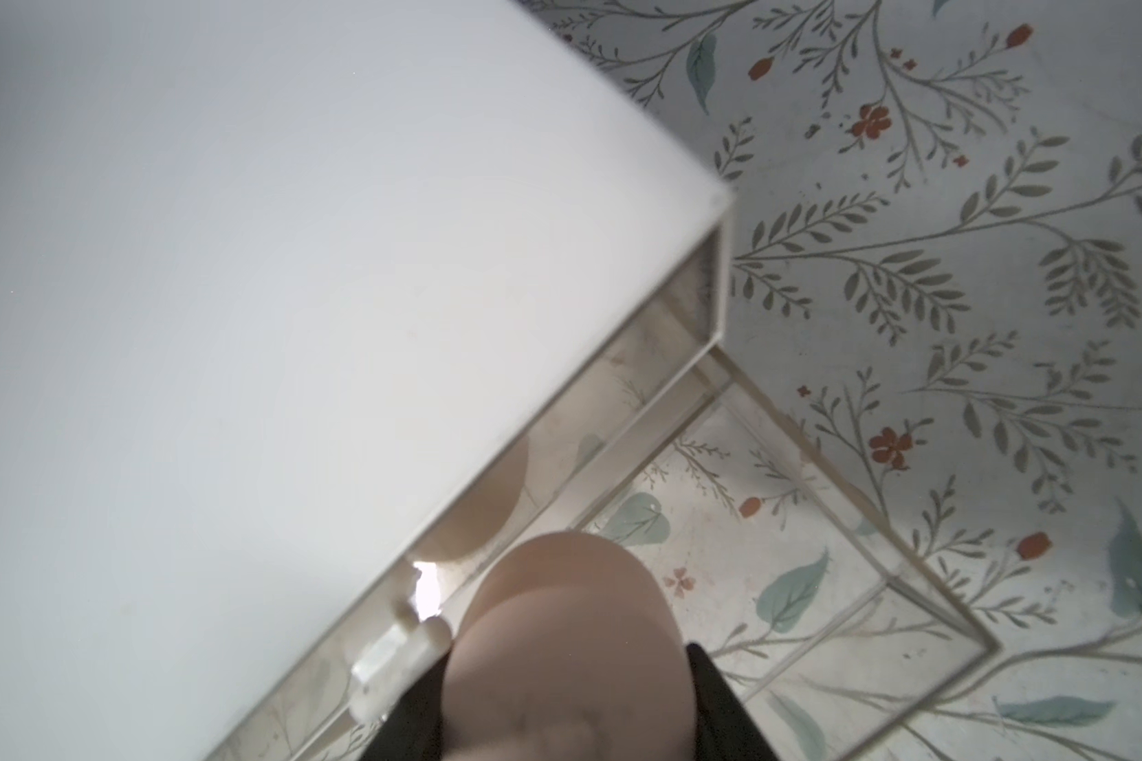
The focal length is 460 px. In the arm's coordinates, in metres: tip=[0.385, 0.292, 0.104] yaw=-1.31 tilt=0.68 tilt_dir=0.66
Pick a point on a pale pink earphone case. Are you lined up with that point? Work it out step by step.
Pale pink earphone case: pixel (568, 663)
Going straight down, the gripper lands at: (576, 668)
Offset right in the picture ≈ 0.006 m
Offset up in the picture ≈ 0.010 m
Picture right, in the arm's axes = (cos(yaw), sin(yaw)) = (cos(-1.31), sin(-1.31)) = (0.258, -0.966)
Picture up, in the arm's axes = (-sin(yaw), cos(yaw)) = (0.966, 0.258)
Move = offset right × picture right + offset up × picture up = 0.006 × (0.258, -0.966) + 0.010 × (0.966, 0.258) = (0.011, -0.003) m
New position = tip + move = (0.385, 0.292) + (0.011, -0.003) = (0.396, 0.289) m
Length of the move = √(0.011² + (-0.003)²) = 0.011 m
Lined up (within 0.02 m)? 0.011 < 0.02, so yes
